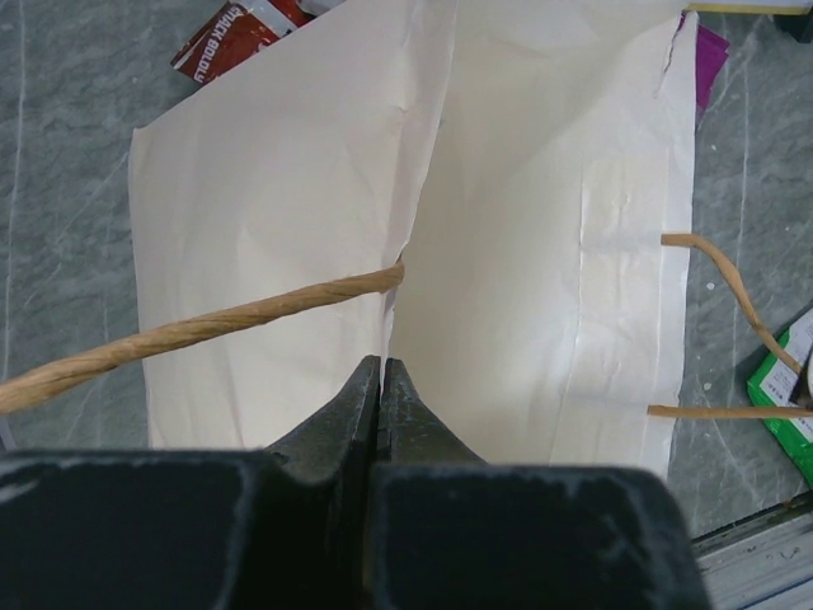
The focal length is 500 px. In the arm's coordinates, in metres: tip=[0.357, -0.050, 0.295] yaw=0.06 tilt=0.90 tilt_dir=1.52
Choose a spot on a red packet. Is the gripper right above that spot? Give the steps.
Red packet: at (247, 26)
Where the gripper would land: (369, 336)
Offset right in the picture ≈ -0.097 m
Offset up in the picture ≈ 0.241 m
Picture right, in the arm's axes = (cos(yaw), sin(yaw)) = (cos(0.06), sin(0.06)) = (0.998, 0.060)
Picture up, in the arm's axes = (-sin(yaw), cos(yaw)) = (-0.060, 0.998)
Move = offset right · picture right + offset up · picture up = -0.097 · (0.998, 0.060) + 0.241 · (-0.060, 0.998) = (-0.111, 0.235) m
Target = tip + move = (0.357, -0.050) + (-0.111, 0.235) = (0.246, 0.185) m
Distance to move = √((-0.111)² + 0.235²) = 0.260 m
Lined up (within 0.02 m)? 0.260 ≥ 0.02, so no
